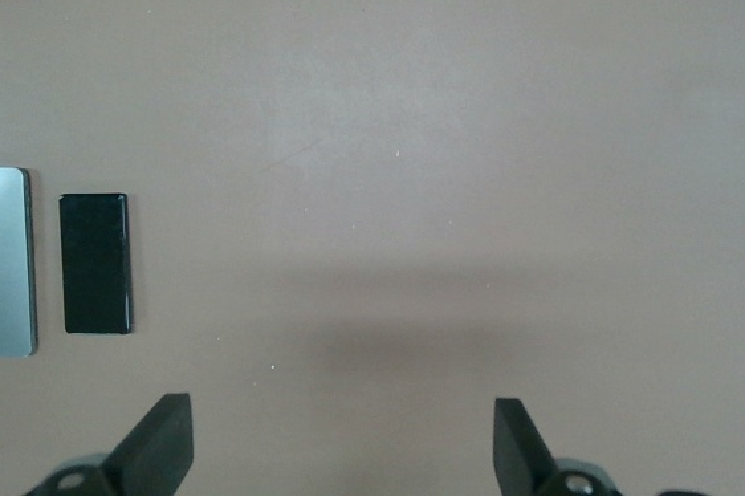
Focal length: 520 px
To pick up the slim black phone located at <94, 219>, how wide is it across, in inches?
3.0
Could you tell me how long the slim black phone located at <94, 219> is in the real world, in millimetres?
156
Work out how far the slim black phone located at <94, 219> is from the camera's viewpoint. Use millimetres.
560
